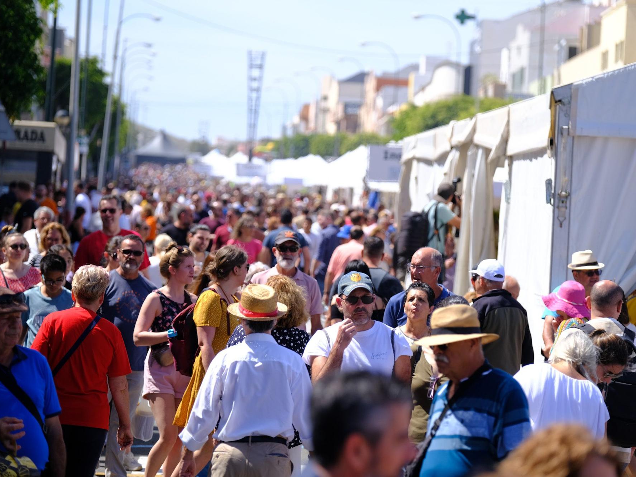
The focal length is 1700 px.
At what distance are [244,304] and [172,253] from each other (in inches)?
135

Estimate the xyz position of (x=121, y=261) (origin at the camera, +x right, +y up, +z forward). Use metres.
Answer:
(-1.60, -0.18, 13.83)

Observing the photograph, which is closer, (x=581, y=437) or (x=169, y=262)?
(x=581, y=437)

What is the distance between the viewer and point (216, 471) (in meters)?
8.99

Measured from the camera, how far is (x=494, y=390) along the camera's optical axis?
690 cm

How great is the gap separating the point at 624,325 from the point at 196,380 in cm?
394

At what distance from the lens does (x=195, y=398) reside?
11276 millimetres

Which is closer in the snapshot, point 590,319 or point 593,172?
point 590,319

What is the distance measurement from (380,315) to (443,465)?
8.86m

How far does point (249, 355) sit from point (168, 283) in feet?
12.7

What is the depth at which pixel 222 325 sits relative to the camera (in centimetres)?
1156

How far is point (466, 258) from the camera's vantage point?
69.6ft

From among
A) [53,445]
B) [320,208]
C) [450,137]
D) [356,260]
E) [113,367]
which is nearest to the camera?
[53,445]

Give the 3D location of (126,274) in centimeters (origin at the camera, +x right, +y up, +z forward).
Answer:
(-156, -29, 1386)

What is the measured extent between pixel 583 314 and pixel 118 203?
8.08 metres

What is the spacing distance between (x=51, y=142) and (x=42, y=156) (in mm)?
636

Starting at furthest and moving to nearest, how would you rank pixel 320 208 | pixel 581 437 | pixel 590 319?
pixel 320 208, pixel 590 319, pixel 581 437

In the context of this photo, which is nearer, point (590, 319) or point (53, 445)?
point (53, 445)

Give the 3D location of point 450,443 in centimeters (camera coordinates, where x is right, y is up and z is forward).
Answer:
(54, -83, 684)

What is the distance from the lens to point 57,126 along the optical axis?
5156 cm

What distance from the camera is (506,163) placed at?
64.1ft

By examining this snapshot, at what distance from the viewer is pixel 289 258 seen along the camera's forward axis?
1565 cm

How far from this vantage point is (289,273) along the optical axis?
15814 millimetres
